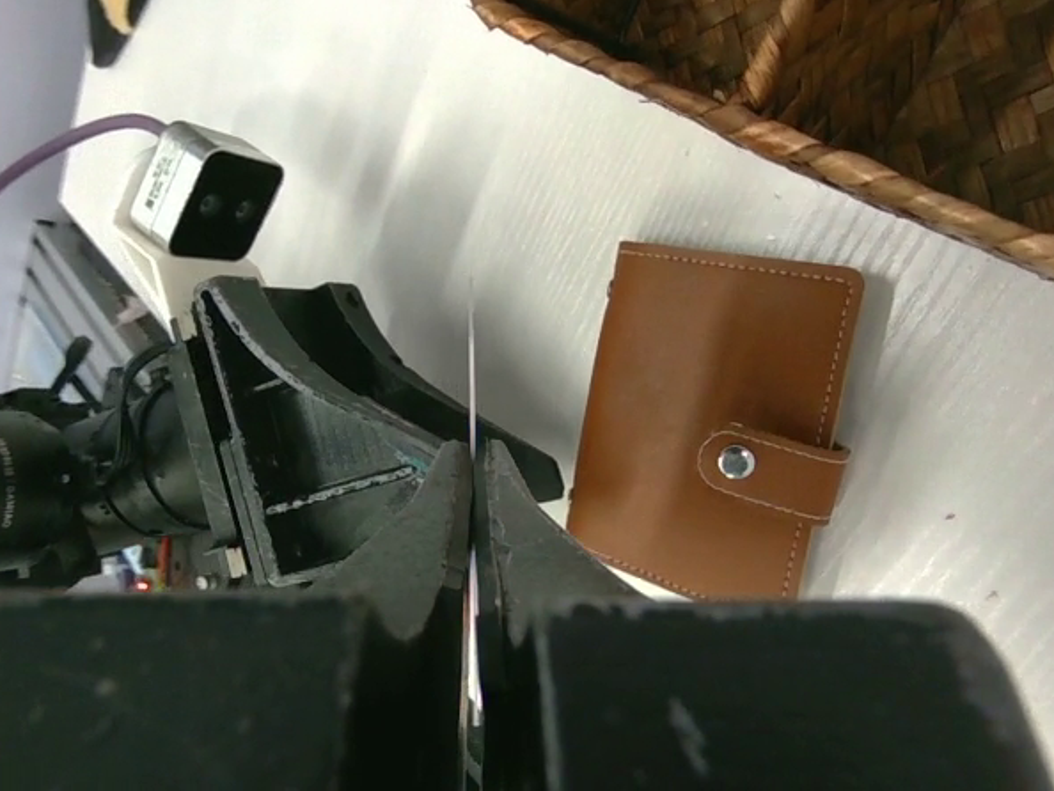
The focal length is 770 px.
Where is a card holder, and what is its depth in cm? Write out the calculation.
Location: (717, 419)
Endpoints: (586, 407), (833, 440)
Apparent span = sqrt((833 - 586)**2 + (440 - 407)**2) = 249 px
Physical span ~ 7.7 cm
Depth = focal length * physical span / apparent span = 770 * 7.7 / 249 = 23.8 cm
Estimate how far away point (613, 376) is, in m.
0.251
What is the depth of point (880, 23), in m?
0.172
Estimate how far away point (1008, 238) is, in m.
0.123
